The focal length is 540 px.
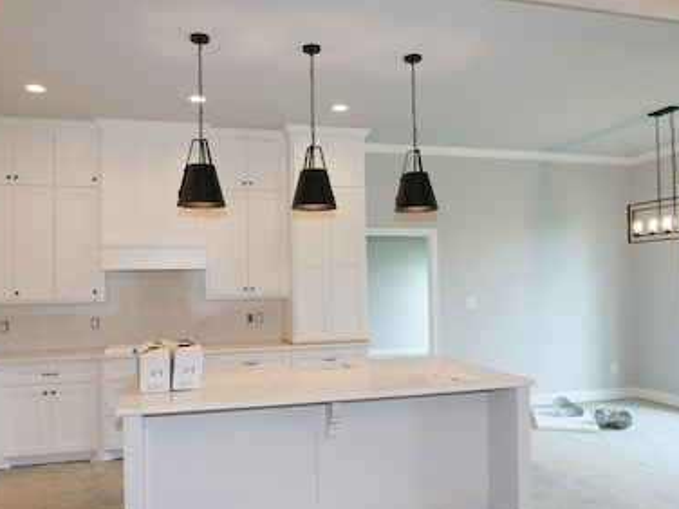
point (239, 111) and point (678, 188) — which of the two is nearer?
point (239, 111)

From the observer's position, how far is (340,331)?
5.03 m

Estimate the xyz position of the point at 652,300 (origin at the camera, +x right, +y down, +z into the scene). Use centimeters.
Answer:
(363, 54, 642)

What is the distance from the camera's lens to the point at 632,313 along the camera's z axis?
6.68 metres

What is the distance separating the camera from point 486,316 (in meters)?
6.09

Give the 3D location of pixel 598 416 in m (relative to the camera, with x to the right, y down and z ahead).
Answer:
(2.52, 1.58, 5.35)

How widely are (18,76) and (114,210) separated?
1.33 meters

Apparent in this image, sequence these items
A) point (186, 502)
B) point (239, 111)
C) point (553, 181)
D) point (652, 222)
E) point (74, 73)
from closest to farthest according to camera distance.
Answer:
point (186, 502)
point (74, 73)
point (239, 111)
point (652, 222)
point (553, 181)

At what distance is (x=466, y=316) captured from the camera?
6008 mm

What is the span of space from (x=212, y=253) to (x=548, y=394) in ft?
13.4

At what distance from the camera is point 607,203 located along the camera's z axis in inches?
260

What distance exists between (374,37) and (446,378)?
6.60 feet

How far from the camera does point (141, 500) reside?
2.48 meters

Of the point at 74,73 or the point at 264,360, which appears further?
the point at 264,360

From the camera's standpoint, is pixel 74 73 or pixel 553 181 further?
pixel 553 181

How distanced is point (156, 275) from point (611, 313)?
5.22 metres

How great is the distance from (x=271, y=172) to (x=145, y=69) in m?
1.73

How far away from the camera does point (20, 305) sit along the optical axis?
4715 mm

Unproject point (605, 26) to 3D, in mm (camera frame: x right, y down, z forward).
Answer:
(1517, -1302, 3194)

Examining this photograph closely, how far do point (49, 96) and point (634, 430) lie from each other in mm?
5806

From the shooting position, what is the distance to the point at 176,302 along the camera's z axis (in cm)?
510

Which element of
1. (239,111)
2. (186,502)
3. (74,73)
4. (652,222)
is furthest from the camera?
(652,222)

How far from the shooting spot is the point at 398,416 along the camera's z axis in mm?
3102
